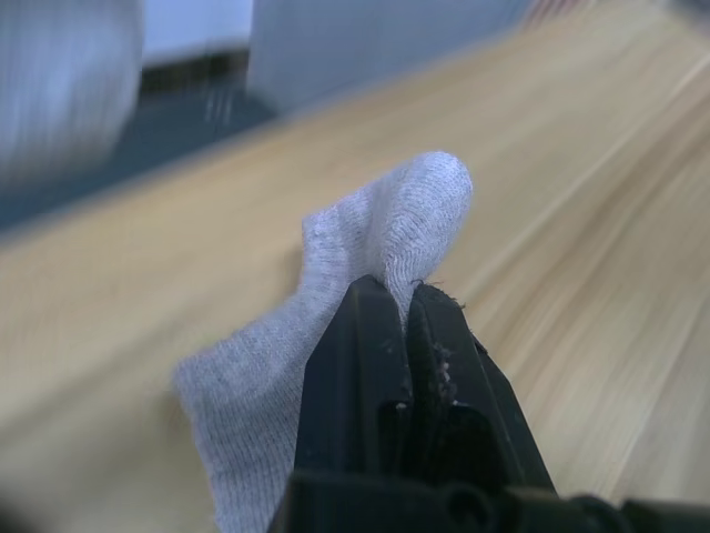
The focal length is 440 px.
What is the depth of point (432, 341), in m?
0.072
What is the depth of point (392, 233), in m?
0.093
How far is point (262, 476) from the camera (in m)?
0.084
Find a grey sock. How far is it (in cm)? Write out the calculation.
Location: (391, 232)
Edges: (206, 470), (413, 159)
Size in pixels = sqrt((413 - 206)**2 + (470 - 159)**2) = 374 px
Physical size ~ 8.3 cm
Distance from the camera = focal length * physical size / size in pixels = 440 * 8.3 / 374 = 9.8 cm
